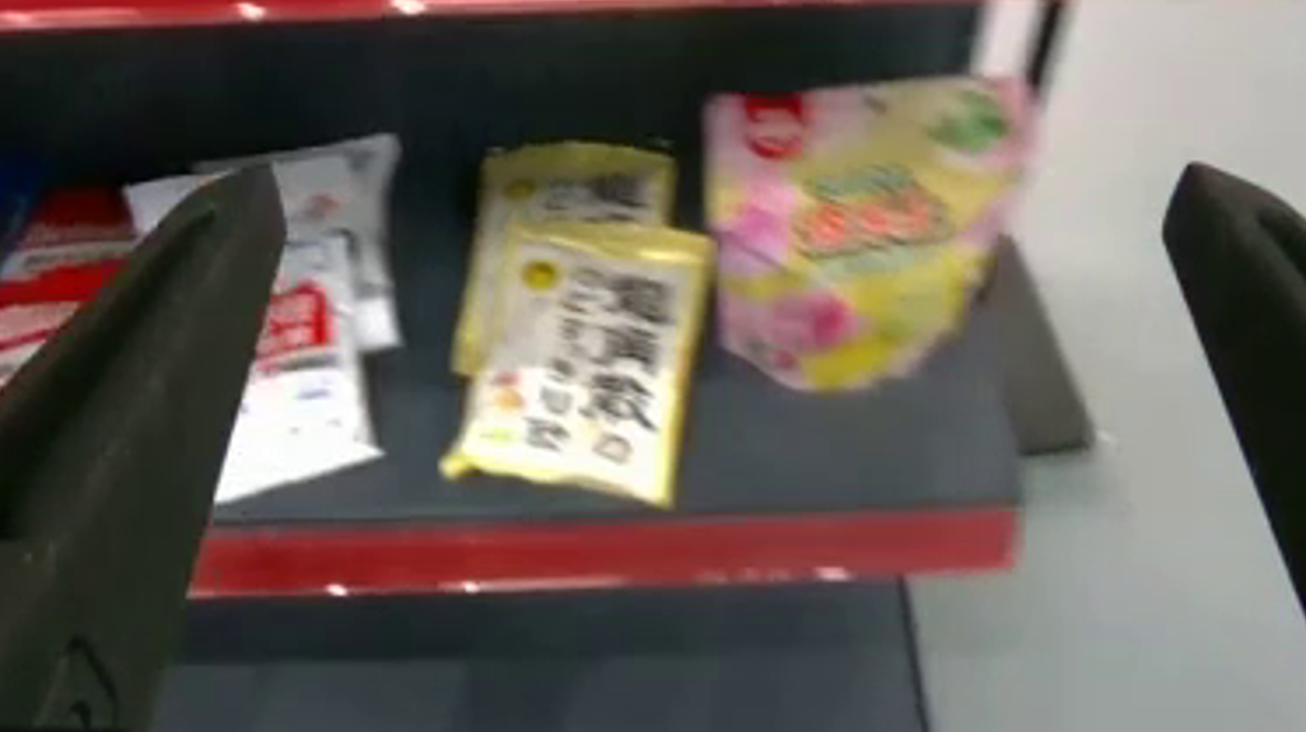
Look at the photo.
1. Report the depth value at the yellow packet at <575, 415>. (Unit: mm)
That's 680 mm.
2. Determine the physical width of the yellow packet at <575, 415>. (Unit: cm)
Around 12.3 cm, I'd say.
